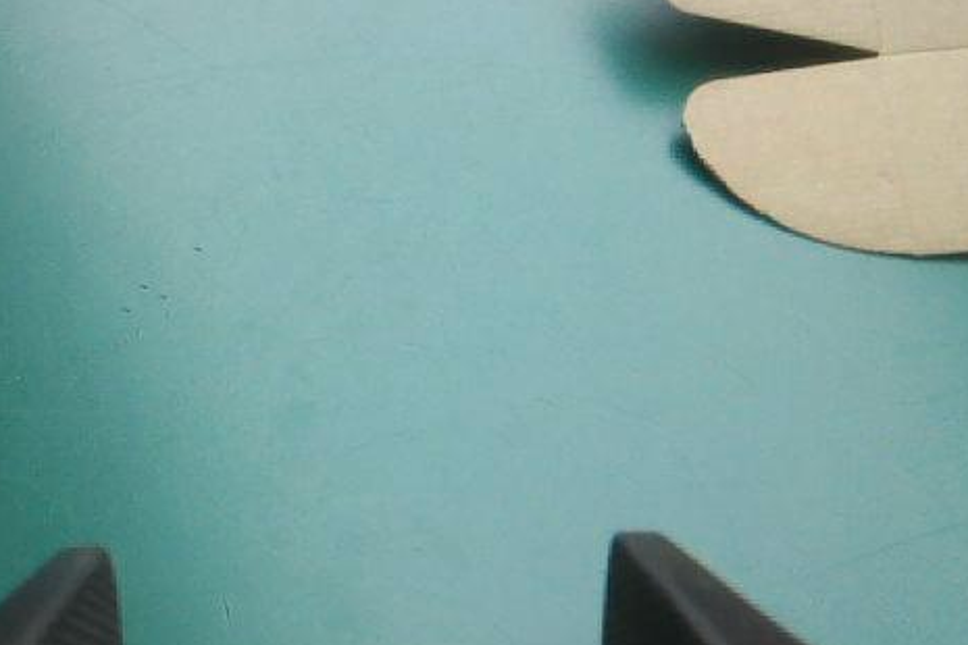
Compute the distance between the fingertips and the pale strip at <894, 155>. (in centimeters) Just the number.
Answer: 39.9
